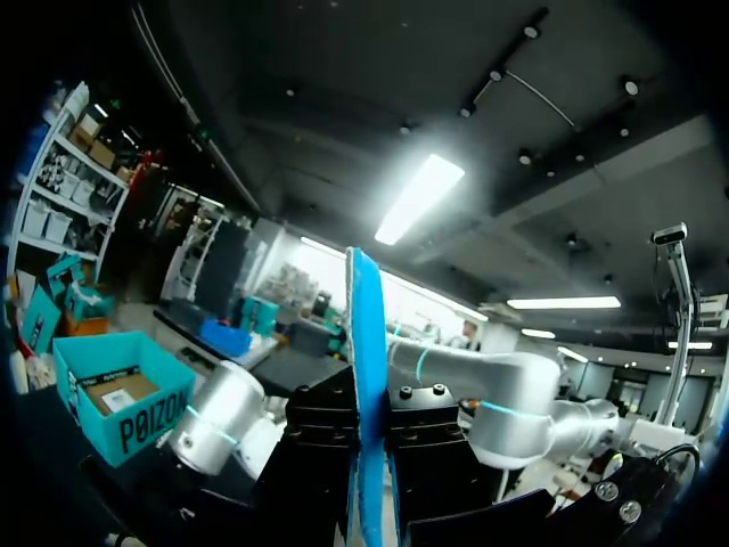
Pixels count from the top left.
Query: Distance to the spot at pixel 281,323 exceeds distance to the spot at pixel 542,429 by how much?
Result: 4.50 m
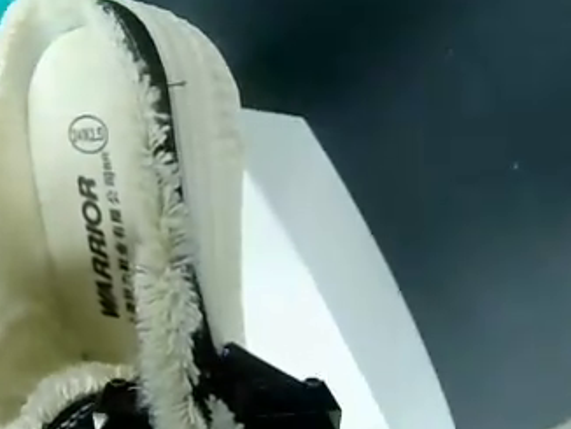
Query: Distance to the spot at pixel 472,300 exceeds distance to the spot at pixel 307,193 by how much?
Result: 0.05 m
